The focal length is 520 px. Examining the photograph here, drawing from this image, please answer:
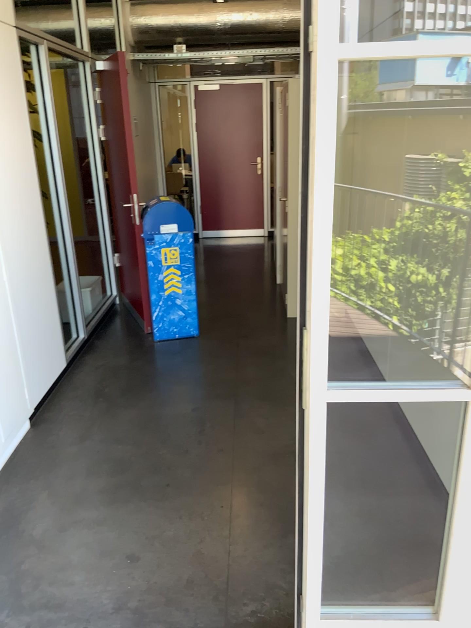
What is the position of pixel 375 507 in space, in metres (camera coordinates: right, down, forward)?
(0.60, 0.85, 2.22)

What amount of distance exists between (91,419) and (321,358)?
2.10 meters

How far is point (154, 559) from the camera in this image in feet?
6.71

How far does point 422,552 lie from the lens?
6.68 feet

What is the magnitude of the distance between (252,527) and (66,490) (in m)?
0.90

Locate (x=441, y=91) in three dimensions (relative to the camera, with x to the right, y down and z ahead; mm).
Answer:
(891, -931, 2258)

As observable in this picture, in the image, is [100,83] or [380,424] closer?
[380,424]

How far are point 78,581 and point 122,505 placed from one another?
0.42 m

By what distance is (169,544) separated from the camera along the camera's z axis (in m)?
2.11

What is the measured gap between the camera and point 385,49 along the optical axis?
1.04 m

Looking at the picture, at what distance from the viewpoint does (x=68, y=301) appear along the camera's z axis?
3664 mm

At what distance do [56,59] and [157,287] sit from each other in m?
1.70

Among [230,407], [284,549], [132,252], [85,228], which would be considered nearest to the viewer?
[284,549]

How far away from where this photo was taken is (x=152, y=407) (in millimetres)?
3160

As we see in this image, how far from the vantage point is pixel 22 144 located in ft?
9.41

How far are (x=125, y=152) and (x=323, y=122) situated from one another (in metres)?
2.96

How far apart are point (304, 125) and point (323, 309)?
0.42m

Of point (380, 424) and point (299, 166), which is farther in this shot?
point (380, 424)

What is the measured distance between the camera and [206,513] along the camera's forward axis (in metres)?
2.28

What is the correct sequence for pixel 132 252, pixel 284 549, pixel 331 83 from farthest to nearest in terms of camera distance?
pixel 132 252 > pixel 284 549 > pixel 331 83

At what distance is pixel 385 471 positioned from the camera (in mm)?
2451

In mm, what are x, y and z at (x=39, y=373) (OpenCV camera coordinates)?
(-1153, 388, 3098)
